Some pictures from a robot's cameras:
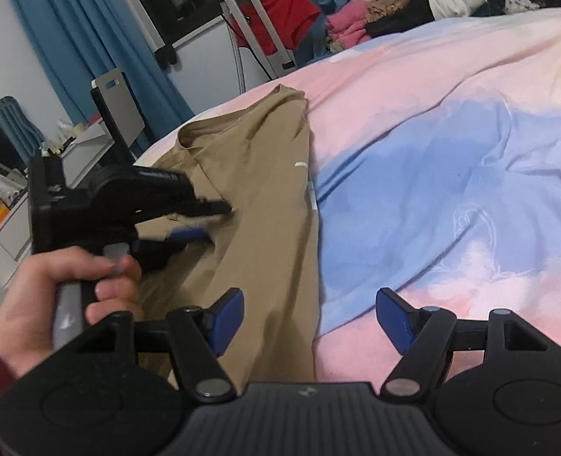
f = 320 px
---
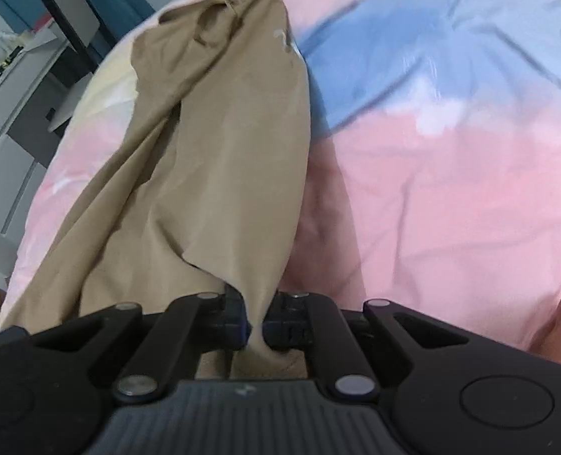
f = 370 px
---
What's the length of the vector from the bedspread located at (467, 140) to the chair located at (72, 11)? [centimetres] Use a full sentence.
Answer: A straight line from the bedspread located at (467, 140) to the chair located at (72, 11) would be 148.9 cm long.
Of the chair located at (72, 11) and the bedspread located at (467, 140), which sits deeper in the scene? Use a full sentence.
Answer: Looking at the chair located at (72, 11) and the bedspread located at (467, 140), the one further back is the chair.
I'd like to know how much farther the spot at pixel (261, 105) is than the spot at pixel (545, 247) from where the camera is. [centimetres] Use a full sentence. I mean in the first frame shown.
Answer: The difference in camera distance, the spot at pixel (261, 105) minus the spot at pixel (545, 247), is 24.6 cm.
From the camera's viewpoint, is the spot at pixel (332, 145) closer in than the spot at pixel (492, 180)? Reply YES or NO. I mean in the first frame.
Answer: NO
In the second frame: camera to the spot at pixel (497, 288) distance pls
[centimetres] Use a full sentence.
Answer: In camera coordinates, the spot at pixel (497, 288) has a depth of 18.5 cm.
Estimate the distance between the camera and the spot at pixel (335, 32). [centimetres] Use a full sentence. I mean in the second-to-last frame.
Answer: The spot at pixel (335, 32) appears at a camera distance of 112.8 cm.
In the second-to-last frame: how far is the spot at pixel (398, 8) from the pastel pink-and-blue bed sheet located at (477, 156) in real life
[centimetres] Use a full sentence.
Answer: The 3D distance between the pastel pink-and-blue bed sheet located at (477, 156) and the spot at pixel (398, 8) comes to 98.6 cm.
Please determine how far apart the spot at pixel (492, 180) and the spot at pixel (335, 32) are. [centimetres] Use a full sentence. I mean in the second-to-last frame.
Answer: The distance from the spot at pixel (492, 180) to the spot at pixel (335, 32) is 118.5 cm.
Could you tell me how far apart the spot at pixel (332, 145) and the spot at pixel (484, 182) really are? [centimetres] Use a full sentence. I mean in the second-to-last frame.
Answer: A string stretched from the spot at pixel (332, 145) to the spot at pixel (484, 182) would measure 17.5 cm.
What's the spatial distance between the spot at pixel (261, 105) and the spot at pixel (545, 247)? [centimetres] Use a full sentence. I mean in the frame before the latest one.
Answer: Measured point to point, the spot at pixel (261, 105) and the spot at pixel (545, 247) are 36.0 cm apart.
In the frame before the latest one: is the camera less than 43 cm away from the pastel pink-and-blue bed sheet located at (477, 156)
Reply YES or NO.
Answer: YES
